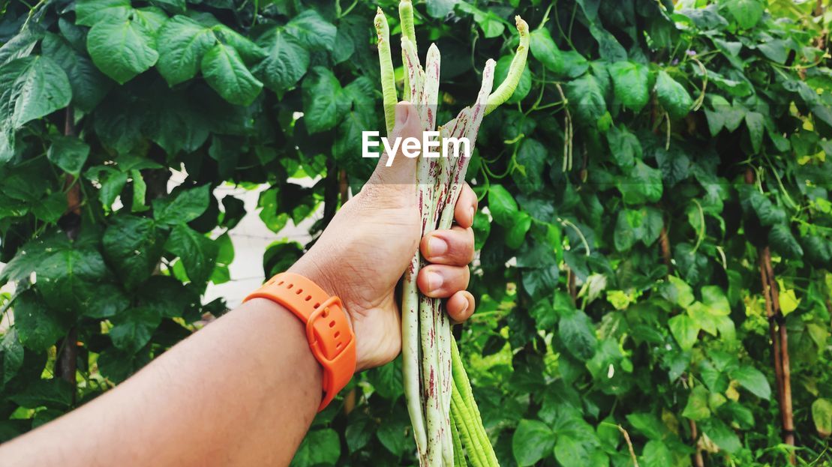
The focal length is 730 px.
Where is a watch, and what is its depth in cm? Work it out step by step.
Position in the image: (318, 326)
Endpoints: (284, 273), (349, 379)
Size in the image = sqrt((349 - 284)^2 + (379 - 273)^2) = 124 px
True size: about 6.6 cm
Distance = focal length * true size / size in the image = 730 * 6.6 / 124 = 38.9 cm
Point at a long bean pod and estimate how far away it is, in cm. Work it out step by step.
Position in the image: (385, 68)
Endpoints: (378, 7), (391, 130)
Size in the image = sqrt((391 - 378)^2 + (130 - 7)^2) = 124 px
True size: about 6.3 cm
Distance = focal length * true size / size in the image = 730 * 6.3 / 124 = 37.1 cm
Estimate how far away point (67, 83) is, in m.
0.522
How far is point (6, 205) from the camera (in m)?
0.545
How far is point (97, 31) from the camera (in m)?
0.507
